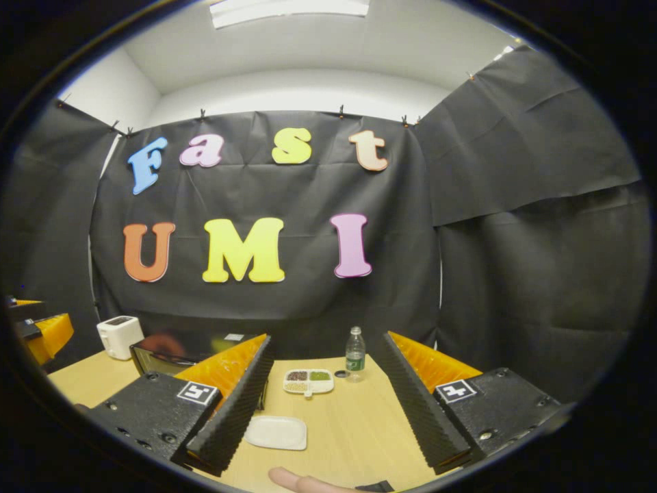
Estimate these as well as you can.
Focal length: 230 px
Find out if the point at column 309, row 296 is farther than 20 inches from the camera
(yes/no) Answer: Yes.
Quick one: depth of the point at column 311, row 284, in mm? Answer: 890 millimetres from the camera.
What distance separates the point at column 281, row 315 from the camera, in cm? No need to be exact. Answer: Estimated at 84 centimetres.
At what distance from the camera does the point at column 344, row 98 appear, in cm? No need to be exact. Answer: 110 centimetres.
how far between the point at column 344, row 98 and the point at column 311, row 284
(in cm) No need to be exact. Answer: Looks like 129 centimetres.
